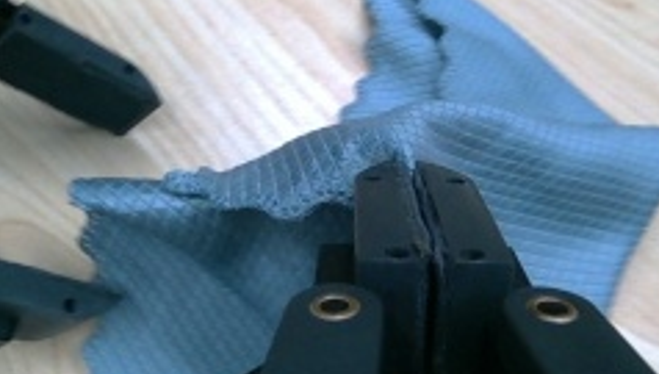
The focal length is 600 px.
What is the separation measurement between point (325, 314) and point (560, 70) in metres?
0.17

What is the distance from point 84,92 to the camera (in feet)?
0.54

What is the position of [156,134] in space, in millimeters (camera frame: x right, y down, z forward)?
(-51, -16, 181)

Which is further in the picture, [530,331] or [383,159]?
[383,159]

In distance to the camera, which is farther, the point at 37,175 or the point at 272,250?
the point at 37,175

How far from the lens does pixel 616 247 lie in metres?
0.17

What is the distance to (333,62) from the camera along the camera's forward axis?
0.20 meters

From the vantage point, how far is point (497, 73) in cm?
19.6

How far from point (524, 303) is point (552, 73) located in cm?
15.2

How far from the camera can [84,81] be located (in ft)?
0.53

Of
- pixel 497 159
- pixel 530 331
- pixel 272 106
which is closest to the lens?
pixel 530 331

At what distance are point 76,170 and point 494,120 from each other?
11.6 centimetres

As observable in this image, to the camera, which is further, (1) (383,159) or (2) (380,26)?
(2) (380,26)

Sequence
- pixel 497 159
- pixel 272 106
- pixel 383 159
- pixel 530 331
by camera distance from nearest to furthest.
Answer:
1. pixel 530 331
2. pixel 383 159
3. pixel 497 159
4. pixel 272 106

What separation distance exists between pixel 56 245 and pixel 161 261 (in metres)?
0.04

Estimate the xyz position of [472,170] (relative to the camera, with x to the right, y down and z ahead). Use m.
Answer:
(0.038, -0.004, 0.160)

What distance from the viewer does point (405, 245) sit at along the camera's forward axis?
82 millimetres

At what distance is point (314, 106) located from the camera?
0.19 metres

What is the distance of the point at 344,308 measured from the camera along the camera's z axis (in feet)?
0.24

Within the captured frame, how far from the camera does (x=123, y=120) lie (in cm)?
17.3

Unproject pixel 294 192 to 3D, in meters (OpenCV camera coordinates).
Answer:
(-0.007, 0.001, 0.121)

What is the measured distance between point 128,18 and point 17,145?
5.8 centimetres

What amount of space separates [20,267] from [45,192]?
4.8cm
